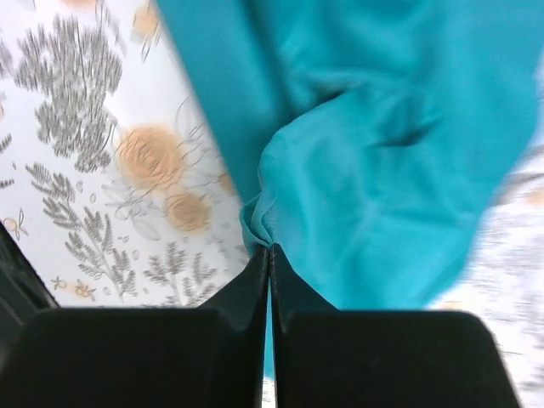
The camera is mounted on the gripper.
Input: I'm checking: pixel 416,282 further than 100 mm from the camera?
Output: yes
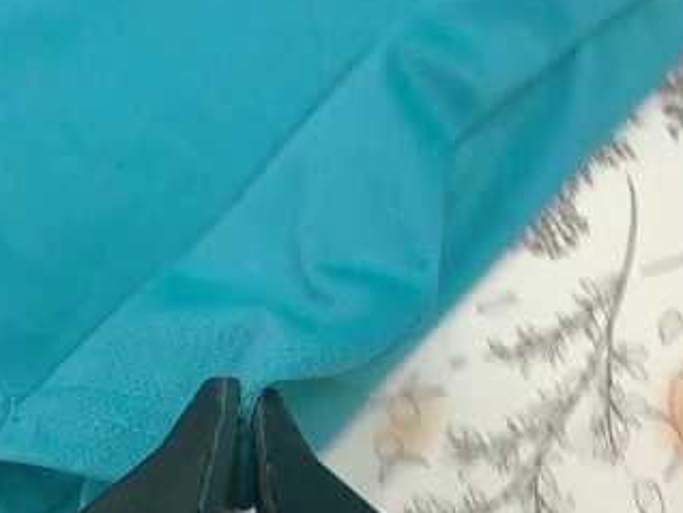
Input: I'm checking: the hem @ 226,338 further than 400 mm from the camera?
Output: no
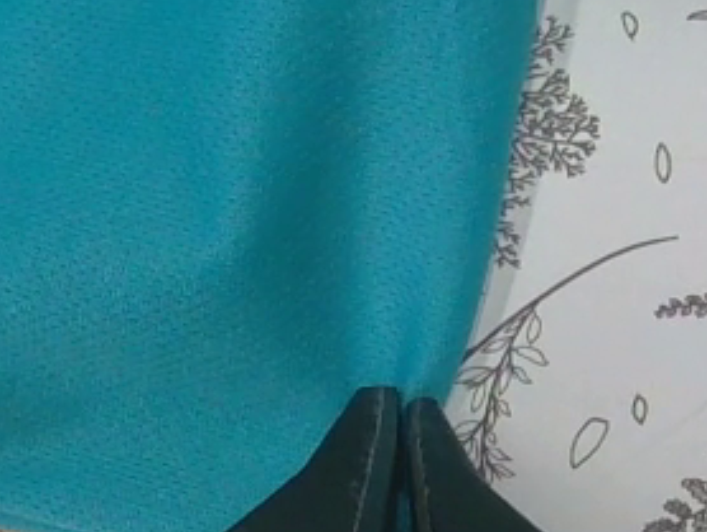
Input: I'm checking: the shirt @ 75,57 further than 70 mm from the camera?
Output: yes
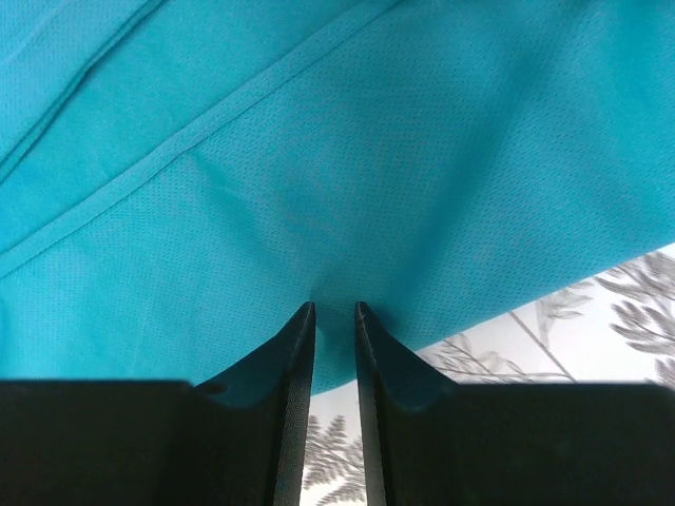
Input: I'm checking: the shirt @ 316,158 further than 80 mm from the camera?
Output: yes
